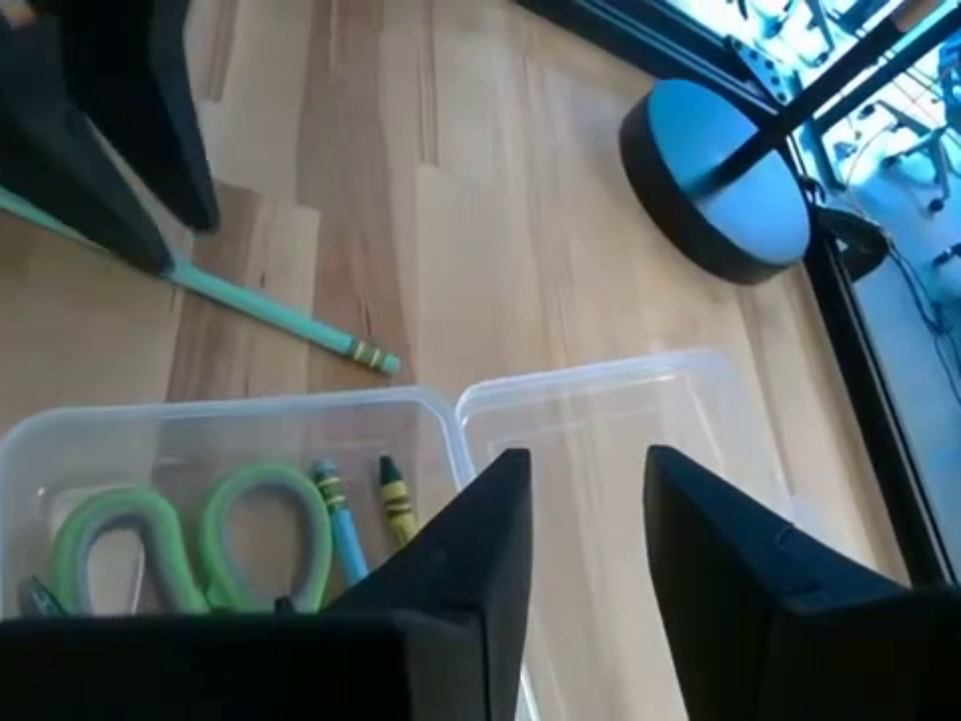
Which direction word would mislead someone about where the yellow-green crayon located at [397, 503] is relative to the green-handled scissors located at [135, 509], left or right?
left
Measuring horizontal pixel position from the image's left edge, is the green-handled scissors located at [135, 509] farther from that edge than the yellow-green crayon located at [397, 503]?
no
